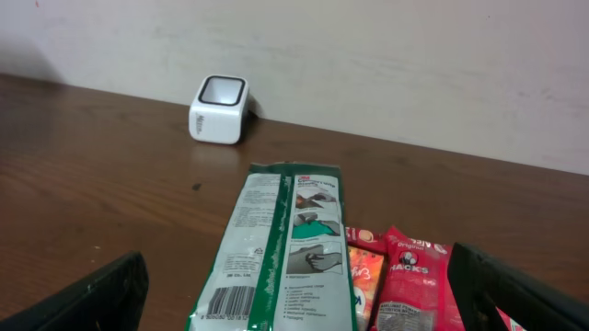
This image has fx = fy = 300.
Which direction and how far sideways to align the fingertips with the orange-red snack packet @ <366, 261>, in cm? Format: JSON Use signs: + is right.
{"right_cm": 7.0}
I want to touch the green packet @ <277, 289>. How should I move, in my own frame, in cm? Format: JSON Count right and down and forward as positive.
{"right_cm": -1.3, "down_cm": 13.2, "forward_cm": 11.5}
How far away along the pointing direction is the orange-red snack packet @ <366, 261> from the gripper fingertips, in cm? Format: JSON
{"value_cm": 14.8}
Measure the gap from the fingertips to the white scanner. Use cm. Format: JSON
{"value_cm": 43.6}
